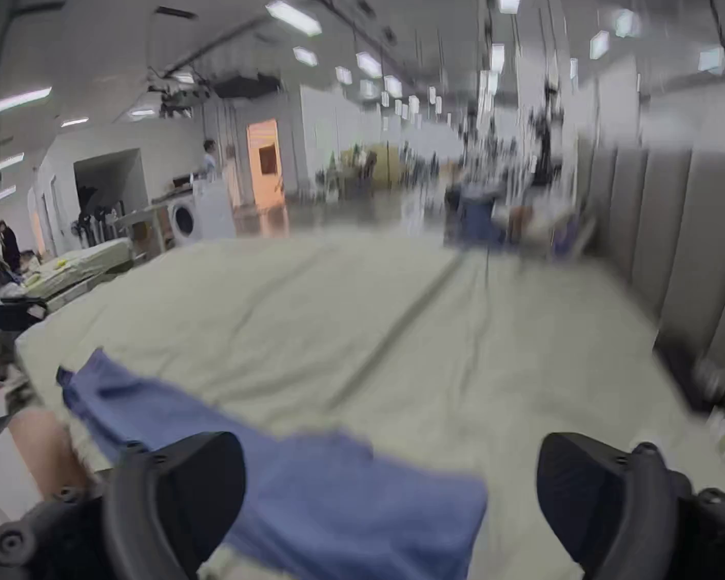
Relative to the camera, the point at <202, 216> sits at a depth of 114.5 inches.
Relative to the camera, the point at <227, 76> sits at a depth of 208.2 inches.
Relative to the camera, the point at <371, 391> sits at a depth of 14.6 inches.
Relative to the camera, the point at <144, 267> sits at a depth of 45.5 inches.
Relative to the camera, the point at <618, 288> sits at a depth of 21.4 inches.
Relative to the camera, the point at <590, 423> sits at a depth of 10.2 inches.
